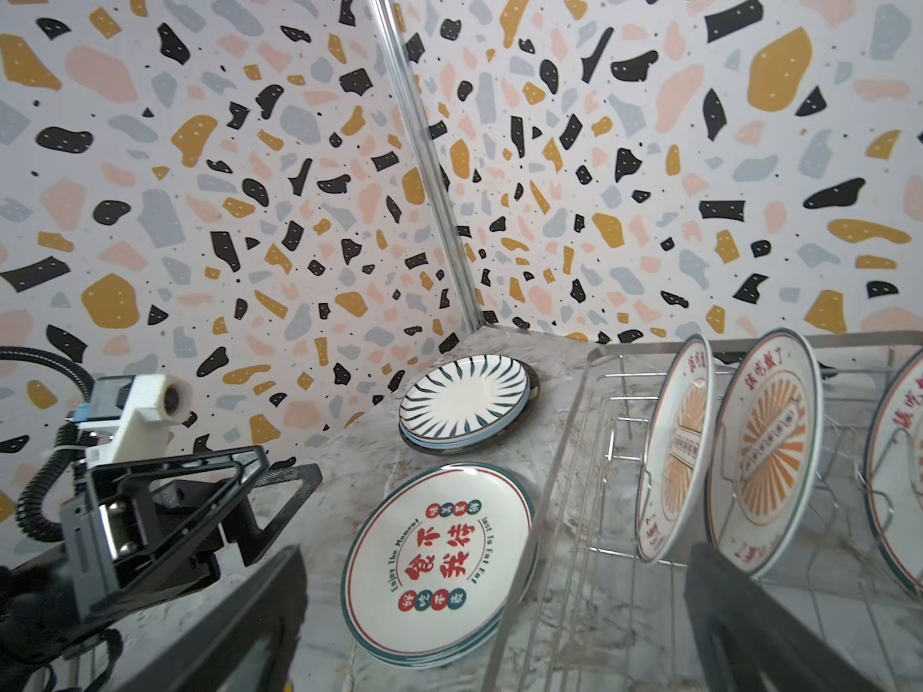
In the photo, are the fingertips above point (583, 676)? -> yes
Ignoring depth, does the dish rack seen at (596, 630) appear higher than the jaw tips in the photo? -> no
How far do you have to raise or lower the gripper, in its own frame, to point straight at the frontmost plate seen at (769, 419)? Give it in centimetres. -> down by 10.3 centimeters
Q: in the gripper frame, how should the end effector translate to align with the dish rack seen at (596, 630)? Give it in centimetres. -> right by 8.3 centimeters, down by 25.0 centimeters
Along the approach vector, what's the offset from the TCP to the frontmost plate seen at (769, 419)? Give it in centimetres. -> roughly 18.8 centimeters
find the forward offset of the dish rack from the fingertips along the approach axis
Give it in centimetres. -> roughly 12.1 centimeters
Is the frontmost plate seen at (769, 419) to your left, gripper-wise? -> no
